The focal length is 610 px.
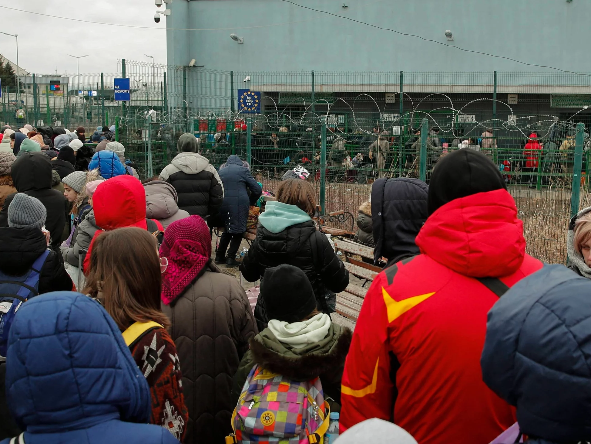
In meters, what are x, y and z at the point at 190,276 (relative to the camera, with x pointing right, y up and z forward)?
(-0.54, -0.28, 3.14)

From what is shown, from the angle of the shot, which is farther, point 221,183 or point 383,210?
point 221,183

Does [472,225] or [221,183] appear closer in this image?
[472,225]

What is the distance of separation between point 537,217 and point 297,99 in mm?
16752

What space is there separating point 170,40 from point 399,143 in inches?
701

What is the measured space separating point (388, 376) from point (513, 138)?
7776 mm

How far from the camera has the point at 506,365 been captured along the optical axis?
1534mm

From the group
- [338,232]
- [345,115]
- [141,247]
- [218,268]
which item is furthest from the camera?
[345,115]

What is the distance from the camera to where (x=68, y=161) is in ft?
33.1

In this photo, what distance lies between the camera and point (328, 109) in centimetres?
1967

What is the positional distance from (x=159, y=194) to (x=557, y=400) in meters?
4.77

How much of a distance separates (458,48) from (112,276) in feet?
75.0

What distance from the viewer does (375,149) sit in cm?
1223

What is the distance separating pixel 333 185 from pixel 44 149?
5.70 m

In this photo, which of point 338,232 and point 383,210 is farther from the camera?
point 338,232

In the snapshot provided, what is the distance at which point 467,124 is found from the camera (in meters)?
19.9

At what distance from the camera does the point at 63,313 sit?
1865mm

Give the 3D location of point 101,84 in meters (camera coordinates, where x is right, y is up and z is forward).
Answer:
(-6.54, 4.62, 20.50)

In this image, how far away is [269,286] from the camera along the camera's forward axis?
310cm

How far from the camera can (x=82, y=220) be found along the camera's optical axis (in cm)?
510

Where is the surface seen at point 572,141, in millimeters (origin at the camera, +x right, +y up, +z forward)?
(4102, 1190, 9111)

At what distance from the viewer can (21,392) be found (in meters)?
1.82

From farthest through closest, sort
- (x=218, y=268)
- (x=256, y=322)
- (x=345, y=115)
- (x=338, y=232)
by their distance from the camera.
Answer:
(x=345, y=115)
(x=338, y=232)
(x=256, y=322)
(x=218, y=268)
